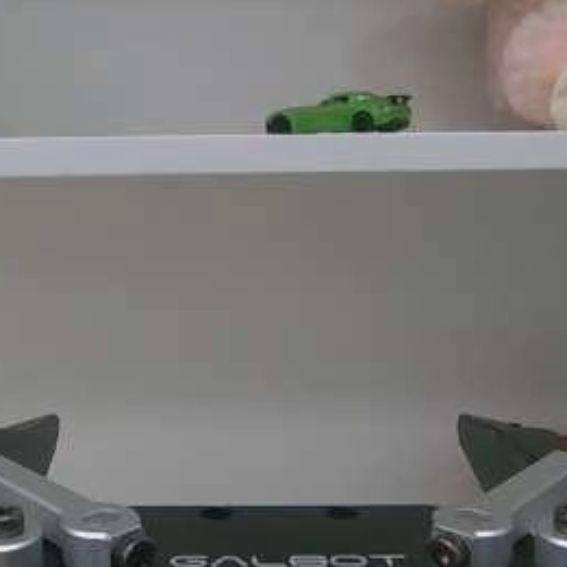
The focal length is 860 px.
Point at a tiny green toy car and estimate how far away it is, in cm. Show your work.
Location: (346, 114)
Edge pixels: (274, 114), (411, 110)
Apparent size = √((411 - 274)² + (114 - 110)²) = 137 px
Physical size ≈ 7.5 cm
Depth = focal length × physical size / apparent size = 860 × 7.5 / 137 = 47.1 cm
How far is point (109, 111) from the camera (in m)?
0.632
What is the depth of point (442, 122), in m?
0.641
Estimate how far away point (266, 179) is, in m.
0.642
